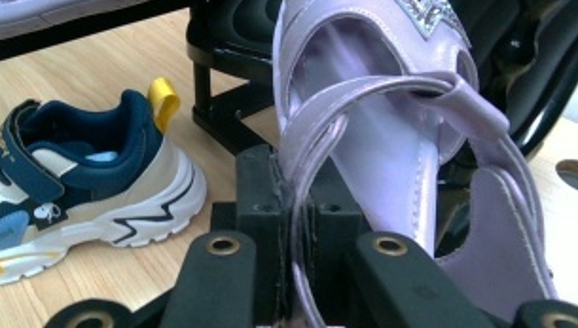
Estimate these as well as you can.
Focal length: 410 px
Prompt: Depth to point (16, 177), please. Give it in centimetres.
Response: Approx. 23.7 cm.

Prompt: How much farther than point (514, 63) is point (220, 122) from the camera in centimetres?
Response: Approx. 22.1 cm.

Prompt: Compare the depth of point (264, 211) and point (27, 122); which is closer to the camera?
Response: Point (264, 211).

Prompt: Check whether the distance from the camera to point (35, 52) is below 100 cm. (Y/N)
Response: Y.

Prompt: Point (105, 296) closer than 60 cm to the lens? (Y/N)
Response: Y.

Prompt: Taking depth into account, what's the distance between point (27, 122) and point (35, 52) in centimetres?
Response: Approx. 30.8 cm.

